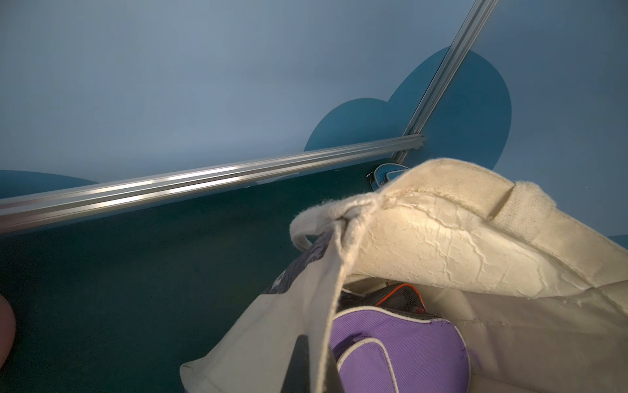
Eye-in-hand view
distance camera to the purple paddle cover at (401, 350): 206 millimetres.
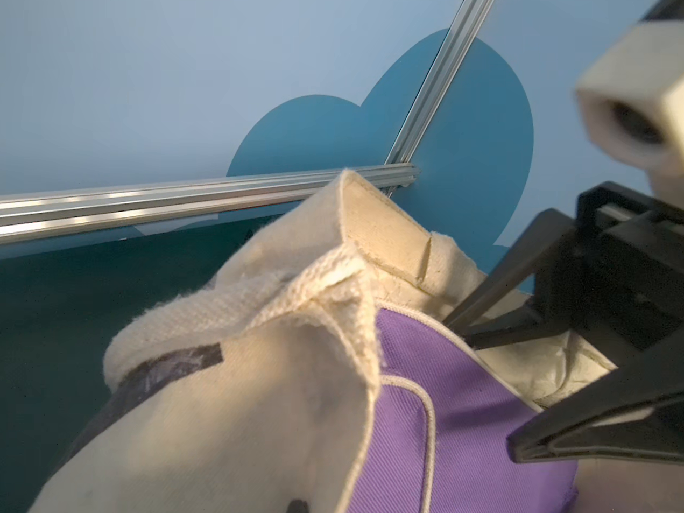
distance camera to the spot at pixel (498, 172): 702 millimetres.
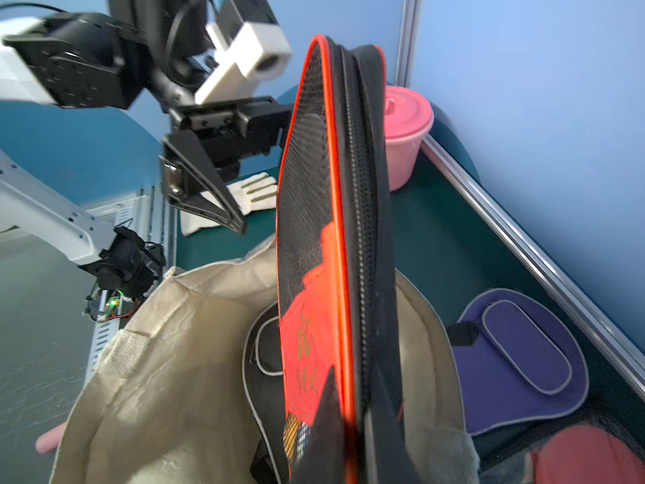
distance camera to the spot at pixel (144, 313): 300 millimetres.
